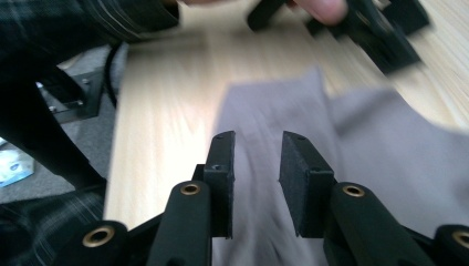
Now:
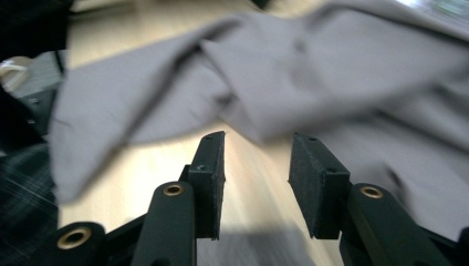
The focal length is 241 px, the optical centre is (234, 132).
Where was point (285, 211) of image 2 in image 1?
out of view
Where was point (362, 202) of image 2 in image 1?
on the gripper
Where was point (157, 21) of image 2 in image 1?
[233, 72]
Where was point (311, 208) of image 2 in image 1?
on the gripper
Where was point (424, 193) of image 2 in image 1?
out of view
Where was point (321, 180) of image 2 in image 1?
on the gripper
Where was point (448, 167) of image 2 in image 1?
out of view
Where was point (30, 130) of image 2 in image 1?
[73, 149]
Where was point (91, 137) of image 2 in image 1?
out of view
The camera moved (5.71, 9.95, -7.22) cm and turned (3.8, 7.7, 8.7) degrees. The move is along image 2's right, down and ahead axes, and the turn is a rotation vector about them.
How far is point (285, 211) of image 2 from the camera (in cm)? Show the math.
Match in image 1: out of view, so can't triangulate
Depth ≈ 15.6 cm
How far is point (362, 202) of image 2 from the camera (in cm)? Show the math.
Match in image 1: it moves with the camera, so can't triangulate
Depth ≈ 6.4 cm
